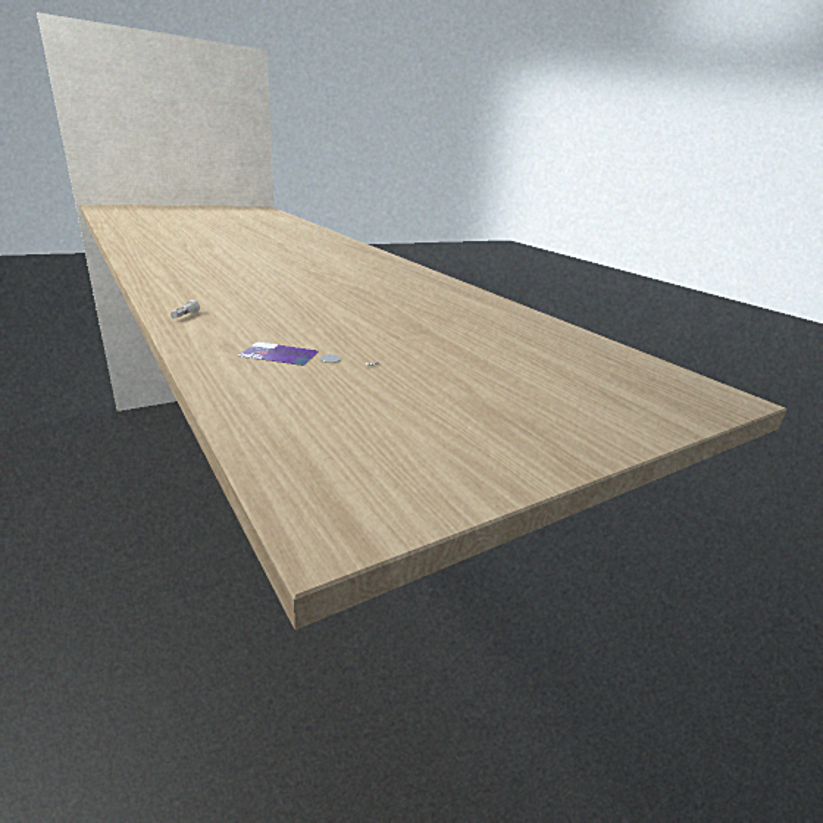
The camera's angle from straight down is 63°.
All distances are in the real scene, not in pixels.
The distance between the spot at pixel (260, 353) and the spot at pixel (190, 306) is 191 mm.
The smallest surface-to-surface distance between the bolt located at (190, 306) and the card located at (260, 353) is 141 mm.
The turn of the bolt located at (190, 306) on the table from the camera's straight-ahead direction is 11°.
